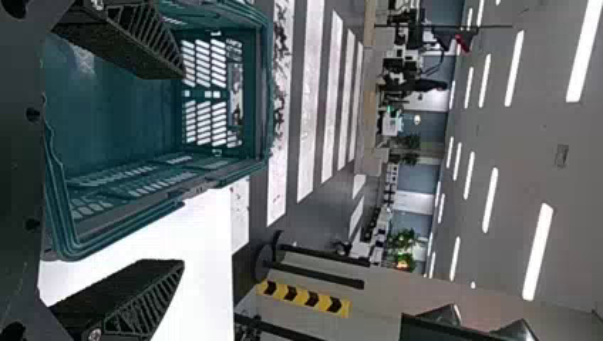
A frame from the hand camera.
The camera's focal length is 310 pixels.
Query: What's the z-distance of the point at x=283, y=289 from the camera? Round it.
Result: The point at x=283, y=289 sits about 2.61 m away.
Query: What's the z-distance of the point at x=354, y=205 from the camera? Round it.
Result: The point at x=354, y=205 sits about 7.53 m away.
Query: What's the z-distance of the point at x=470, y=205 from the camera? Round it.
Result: The point at x=470, y=205 sits about 7.49 m away.
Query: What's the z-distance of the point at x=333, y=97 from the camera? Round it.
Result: The point at x=333, y=97 sits about 4.32 m away.
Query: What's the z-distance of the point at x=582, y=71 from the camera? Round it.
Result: The point at x=582, y=71 sits about 3.15 m away.
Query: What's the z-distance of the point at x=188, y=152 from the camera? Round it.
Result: The point at x=188, y=152 sits about 0.49 m away.
